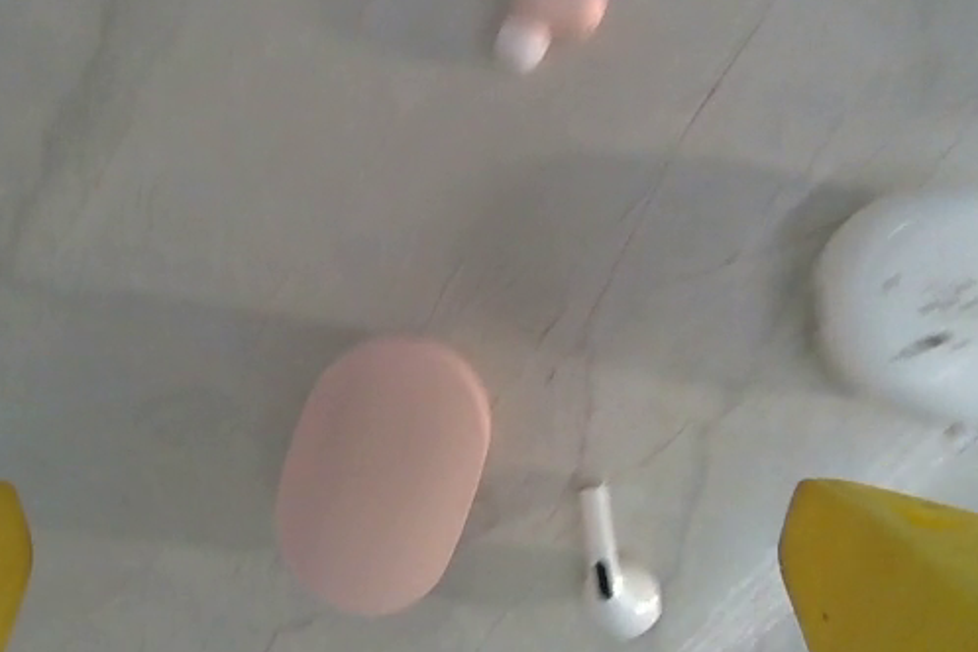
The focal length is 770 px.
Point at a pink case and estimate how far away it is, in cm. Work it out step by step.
Position in the image: (383, 472)
Opposite edges: (332, 606), (432, 339)
Apparent size = √((432 − 332)² + (606 − 339)²) = 285 px
Real size ≈ 6.0 cm
Distance from the camera = focal length × real size ÷ apparent size = 770 × 6.0 ÷ 285 = 16.2 cm
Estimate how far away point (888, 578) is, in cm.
7.3
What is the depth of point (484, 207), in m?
0.186
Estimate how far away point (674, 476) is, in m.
0.177
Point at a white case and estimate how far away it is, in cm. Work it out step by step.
Position in the image: (929, 303)
Opposite edges: (923, 191), (923, 413)
Apparent size = 413 − 191 = 222 px
Real size ≈ 4.6 cm
Distance from the camera = focal length × real size ÷ apparent size = 770 × 4.6 ÷ 222 = 16.0 cm
